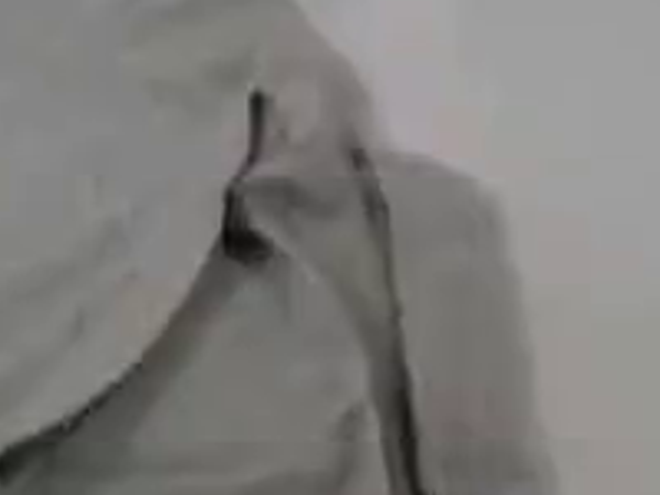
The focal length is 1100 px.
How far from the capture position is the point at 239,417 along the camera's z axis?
12.39 inches

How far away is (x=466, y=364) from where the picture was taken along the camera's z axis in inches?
12.80

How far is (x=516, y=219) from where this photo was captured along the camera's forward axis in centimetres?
37.9

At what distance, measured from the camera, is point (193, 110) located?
430 mm

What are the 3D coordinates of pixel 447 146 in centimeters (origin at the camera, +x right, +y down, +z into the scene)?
(4.4, -3.7, 41.3)

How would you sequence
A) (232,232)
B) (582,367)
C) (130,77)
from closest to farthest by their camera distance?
(582,367) → (232,232) → (130,77)

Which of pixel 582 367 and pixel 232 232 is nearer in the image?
pixel 582 367

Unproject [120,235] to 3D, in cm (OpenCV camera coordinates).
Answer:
(-7.1, -0.3, 37.1)

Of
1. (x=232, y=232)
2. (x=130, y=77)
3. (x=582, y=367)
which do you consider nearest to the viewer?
(x=582, y=367)

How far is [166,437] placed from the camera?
31.0cm

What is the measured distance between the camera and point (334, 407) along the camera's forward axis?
1.035ft

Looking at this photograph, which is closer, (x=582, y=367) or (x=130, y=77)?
(x=582, y=367)

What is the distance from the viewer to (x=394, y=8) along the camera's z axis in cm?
49.7

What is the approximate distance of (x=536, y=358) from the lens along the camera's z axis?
12.93 inches

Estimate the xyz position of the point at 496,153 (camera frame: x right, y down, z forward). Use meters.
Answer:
(0.062, -0.035, 0.411)

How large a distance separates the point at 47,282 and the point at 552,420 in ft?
0.542

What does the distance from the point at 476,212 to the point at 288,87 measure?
0.103 metres

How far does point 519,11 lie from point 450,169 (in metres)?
0.129

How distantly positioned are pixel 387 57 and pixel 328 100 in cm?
4.5

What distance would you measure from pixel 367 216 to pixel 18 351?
12.7 centimetres

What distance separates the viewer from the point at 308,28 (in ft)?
1.568
